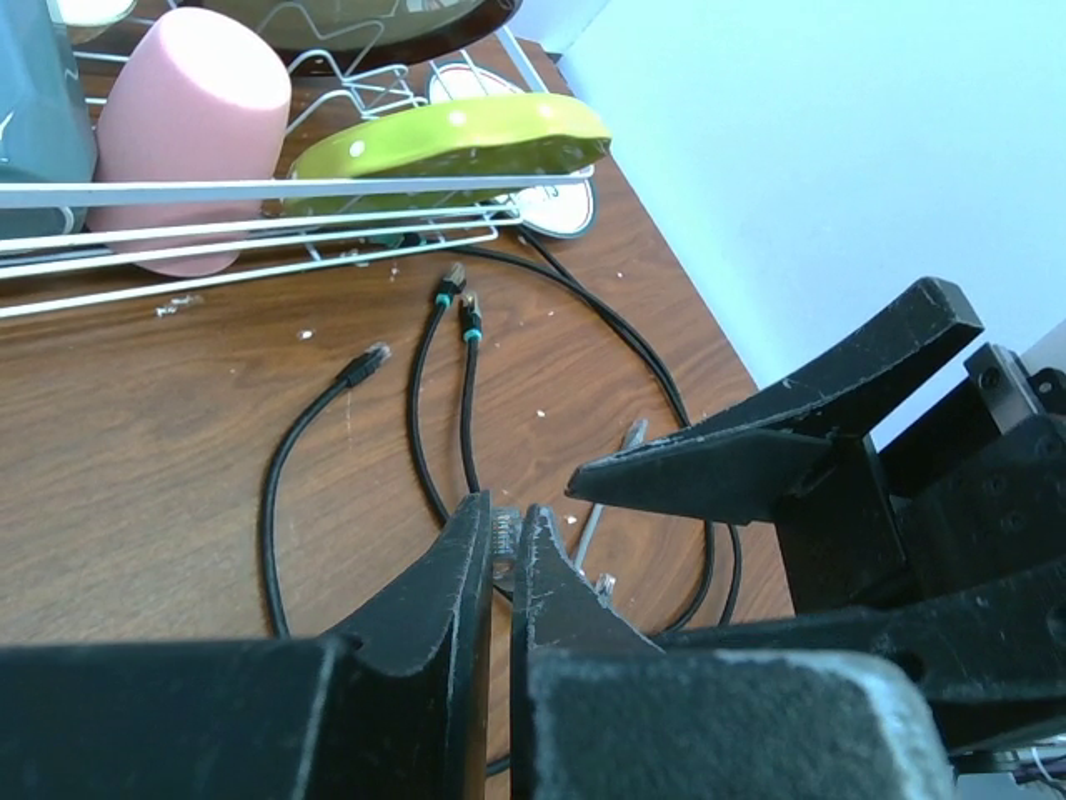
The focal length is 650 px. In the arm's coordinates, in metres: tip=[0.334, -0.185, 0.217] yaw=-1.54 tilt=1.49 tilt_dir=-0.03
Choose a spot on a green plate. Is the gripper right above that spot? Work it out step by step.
Green plate: at (502, 134)
Where the gripper would land: (229, 683)
Offset right in the picture ≈ 0.013 m
Offset up in the picture ≈ 0.209 m
Picture right, in the arm's axes = (cos(yaw), sin(yaw)) = (cos(-1.54), sin(-1.54)) = (0.031, -1.000)
Picture up, in the arm's axes = (-sin(yaw), cos(yaw)) = (1.000, 0.031)
Move = offset right × picture right + offset up × picture up = 0.013 × (0.031, -1.000) + 0.209 × (1.000, 0.031) = (0.209, -0.007) m
New position = tip + move = (0.334, -0.185) + (0.209, -0.007) = (0.543, -0.192) m
Distance to move = √(0.209² + (-0.007)²) = 0.209 m
Lined up (within 0.02 m)? 0.209 ≥ 0.02, so no
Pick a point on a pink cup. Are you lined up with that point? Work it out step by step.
Pink cup: at (197, 104)
Where the gripper would land: (229, 683)
Offset right in the picture ≈ -0.099 m
Offset up in the picture ≈ 0.183 m
Picture right, in the arm's axes = (cos(yaw), sin(yaw)) = (cos(-1.54), sin(-1.54)) = (0.031, -1.000)
Picture up, in the arm's axes = (-sin(yaw), cos(yaw)) = (1.000, 0.031)
Move = offset right × picture right + offset up × picture up = -0.099 × (0.031, -1.000) + 0.183 × (1.000, 0.031) = (0.180, 0.105) m
New position = tip + move = (0.334, -0.185) + (0.180, 0.105) = (0.514, -0.080) m
Distance to move = √(0.180² + 0.105²) = 0.208 m
Lined up (within 0.02 m)? 0.208 ≥ 0.02, so no
